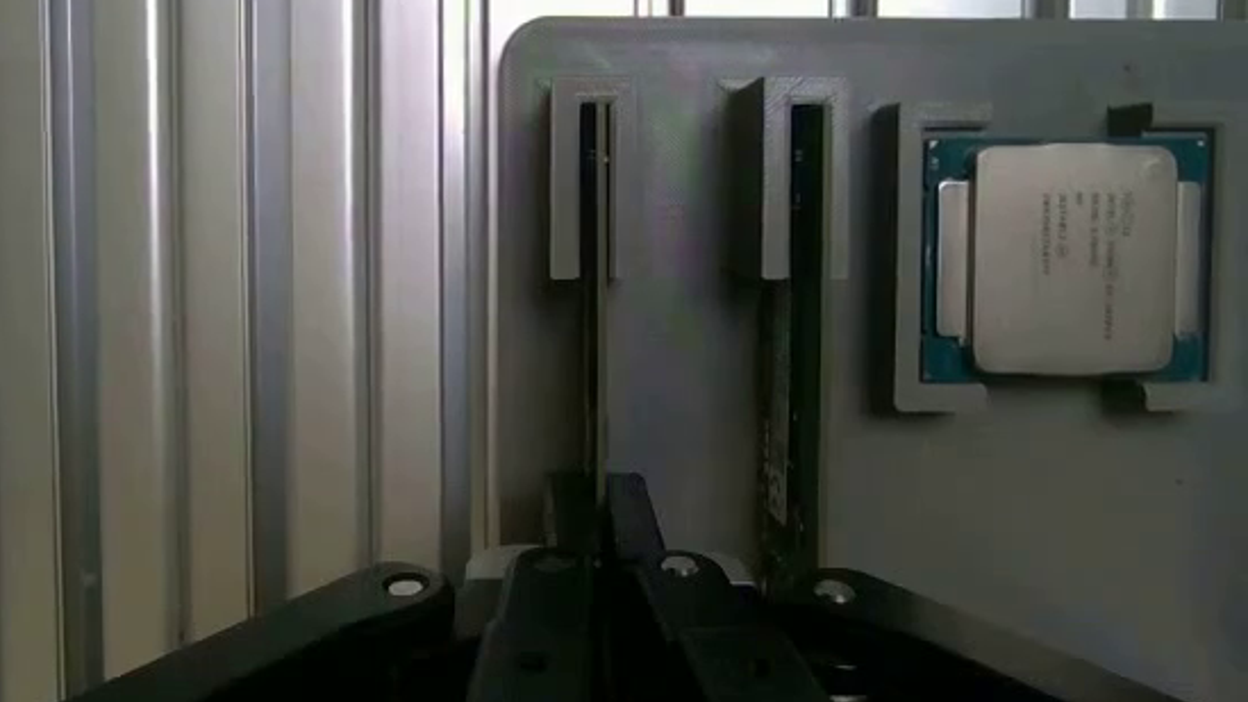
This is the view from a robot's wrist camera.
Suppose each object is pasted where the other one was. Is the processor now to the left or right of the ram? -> left
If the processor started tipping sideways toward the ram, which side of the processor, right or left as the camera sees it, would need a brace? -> left
